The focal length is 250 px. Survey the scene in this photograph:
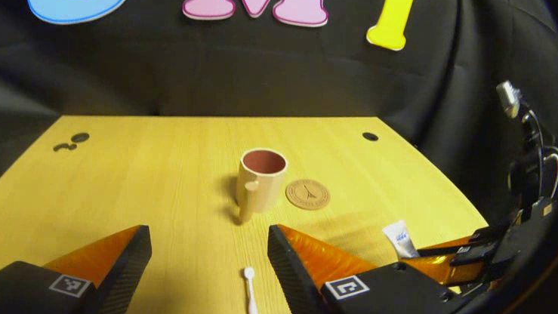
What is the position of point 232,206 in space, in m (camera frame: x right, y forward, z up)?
(-0.074, 0.399, -0.096)

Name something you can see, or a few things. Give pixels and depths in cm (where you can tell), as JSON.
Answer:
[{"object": "desktop", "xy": [152, 177], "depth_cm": 41.1}, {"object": "toothbrush", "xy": [252, 312]}]

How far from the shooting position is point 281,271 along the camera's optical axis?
0.128 meters

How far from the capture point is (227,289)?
0.884ft

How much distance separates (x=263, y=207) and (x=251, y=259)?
0.339 feet

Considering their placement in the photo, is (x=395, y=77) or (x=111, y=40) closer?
(x=111, y=40)

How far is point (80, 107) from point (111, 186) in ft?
1.143

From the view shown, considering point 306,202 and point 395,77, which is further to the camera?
point 395,77

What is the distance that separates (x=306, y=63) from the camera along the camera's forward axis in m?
0.591

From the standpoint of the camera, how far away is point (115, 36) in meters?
0.385

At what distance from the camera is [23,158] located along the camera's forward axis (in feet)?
1.087

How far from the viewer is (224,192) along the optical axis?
1.387 feet

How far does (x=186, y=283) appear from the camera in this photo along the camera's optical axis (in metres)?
0.260

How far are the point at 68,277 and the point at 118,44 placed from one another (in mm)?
564

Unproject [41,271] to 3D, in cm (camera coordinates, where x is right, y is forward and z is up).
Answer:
(-9.3, 5.4, -6.5)

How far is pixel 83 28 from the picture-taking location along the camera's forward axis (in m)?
0.332

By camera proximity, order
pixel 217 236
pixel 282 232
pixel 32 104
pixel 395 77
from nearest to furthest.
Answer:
pixel 282 232 < pixel 217 236 < pixel 32 104 < pixel 395 77

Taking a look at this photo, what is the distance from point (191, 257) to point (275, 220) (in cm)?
15.1
